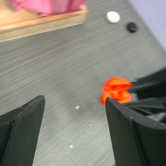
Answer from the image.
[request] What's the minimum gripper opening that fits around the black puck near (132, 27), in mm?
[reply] 49 mm
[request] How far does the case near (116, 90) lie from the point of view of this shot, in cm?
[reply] 21.6 cm
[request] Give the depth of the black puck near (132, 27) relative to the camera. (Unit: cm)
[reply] 56.4 cm
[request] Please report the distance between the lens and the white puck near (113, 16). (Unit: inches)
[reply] 21.5 in
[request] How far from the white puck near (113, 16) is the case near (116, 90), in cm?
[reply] 44.3 cm
